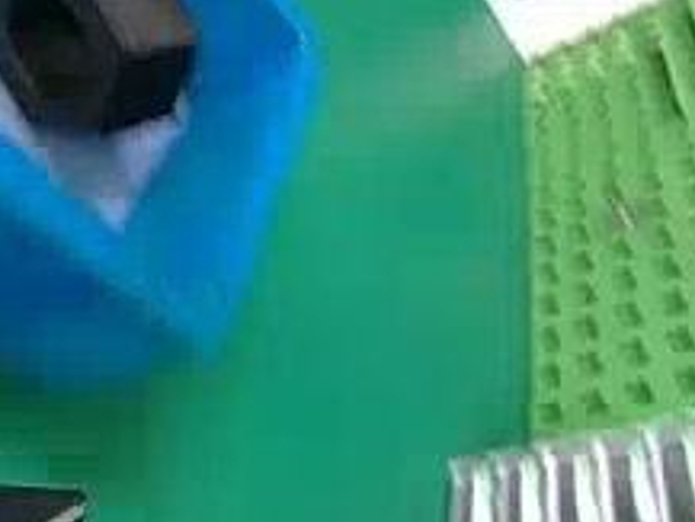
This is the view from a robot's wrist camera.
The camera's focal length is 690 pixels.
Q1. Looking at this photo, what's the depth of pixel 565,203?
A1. 93.0cm

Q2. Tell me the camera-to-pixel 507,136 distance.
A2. 99.3cm

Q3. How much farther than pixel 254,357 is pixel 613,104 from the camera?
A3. 54.4cm

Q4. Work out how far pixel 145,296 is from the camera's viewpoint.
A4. 26.6cm

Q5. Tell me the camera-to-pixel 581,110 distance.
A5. 102.8cm

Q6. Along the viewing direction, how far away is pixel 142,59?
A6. 34.0cm

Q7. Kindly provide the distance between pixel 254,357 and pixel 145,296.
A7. 18.8cm

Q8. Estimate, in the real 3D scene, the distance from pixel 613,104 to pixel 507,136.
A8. 17.0cm

